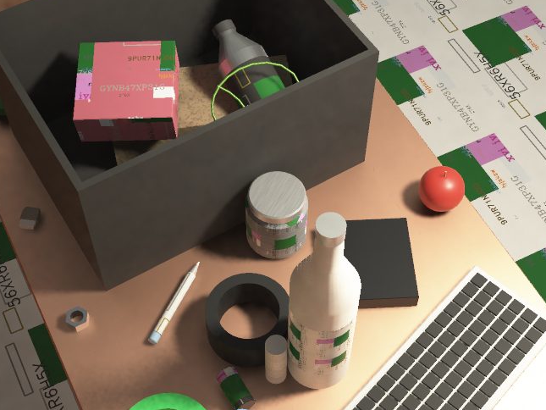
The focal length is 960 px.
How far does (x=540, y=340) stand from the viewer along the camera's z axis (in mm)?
1178

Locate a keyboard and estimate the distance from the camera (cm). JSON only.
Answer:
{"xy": [436, 384], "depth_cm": 114.2}

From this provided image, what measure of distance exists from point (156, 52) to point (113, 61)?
5.7 centimetres

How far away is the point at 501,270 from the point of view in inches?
49.22

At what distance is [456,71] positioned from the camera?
245.8 cm

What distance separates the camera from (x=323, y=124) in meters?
1.223

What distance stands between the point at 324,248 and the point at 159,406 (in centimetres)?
31.8

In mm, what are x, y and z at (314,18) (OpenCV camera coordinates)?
(54, -244, 1266)

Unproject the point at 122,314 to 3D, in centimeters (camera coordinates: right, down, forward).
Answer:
(-18.9, 13.8, 121.2)

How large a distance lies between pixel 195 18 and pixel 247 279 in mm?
421

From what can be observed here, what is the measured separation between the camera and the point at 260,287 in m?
1.187

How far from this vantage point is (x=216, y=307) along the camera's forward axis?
1.164 metres

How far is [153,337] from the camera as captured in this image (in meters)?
1.181

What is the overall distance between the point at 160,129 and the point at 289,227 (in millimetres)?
211

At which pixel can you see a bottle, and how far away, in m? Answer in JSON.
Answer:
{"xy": [322, 308], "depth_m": 0.998}

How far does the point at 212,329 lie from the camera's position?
1.147 m
